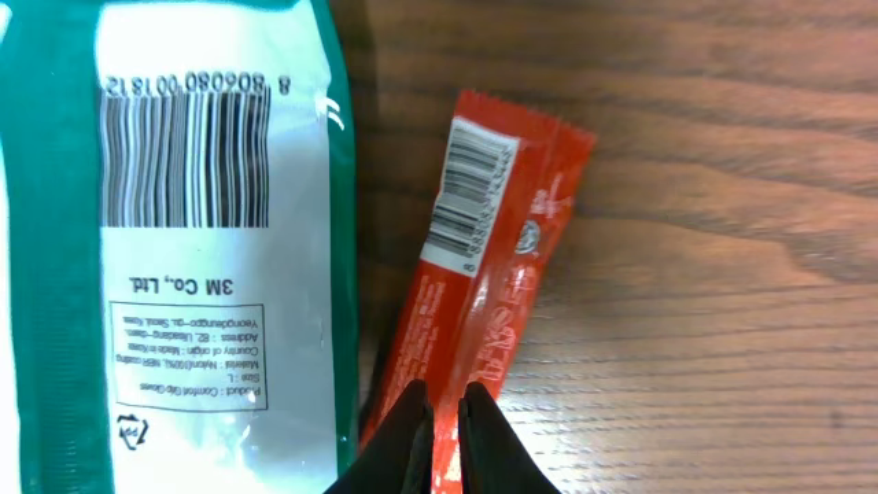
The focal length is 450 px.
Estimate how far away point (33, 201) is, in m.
0.092
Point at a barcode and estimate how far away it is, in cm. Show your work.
Position in the image: (184, 139)
Opposite edges: (103, 157), (266, 157)
Size in pixels = 266 - 103 = 163 px
True size ≈ 3.4 cm
Distance = focal length * true size / size in pixels = 450 * 3.4 / 163 = 9.4 cm
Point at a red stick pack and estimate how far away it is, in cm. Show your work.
Position in the image: (516, 155)
Opposite edges: (415, 279), (529, 315)
Size in pixels = sqrt((529 - 415)^2 + (315 - 279)^2) = 120 px
True size ≈ 2.9 cm
Distance = focal length * true size / size in pixels = 450 * 2.9 / 120 = 10.9 cm
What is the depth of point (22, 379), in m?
0.095
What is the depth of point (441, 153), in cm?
10.9
